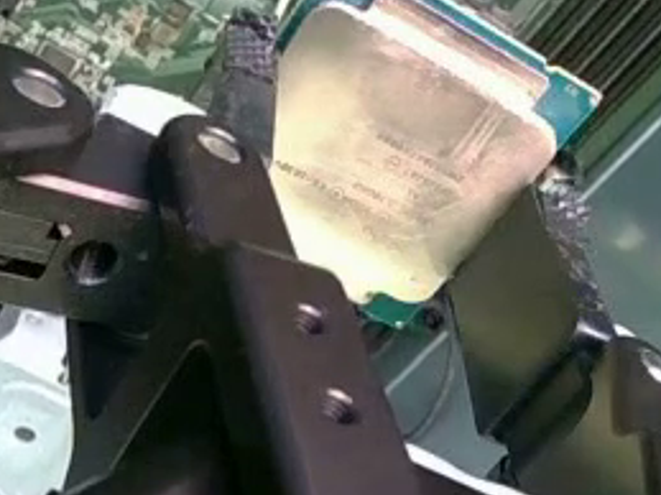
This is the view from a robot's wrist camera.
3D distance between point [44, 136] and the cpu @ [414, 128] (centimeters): 6.1
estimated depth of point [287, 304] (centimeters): 8.6
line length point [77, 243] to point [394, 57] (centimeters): 5.5
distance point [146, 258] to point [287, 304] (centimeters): 2.6
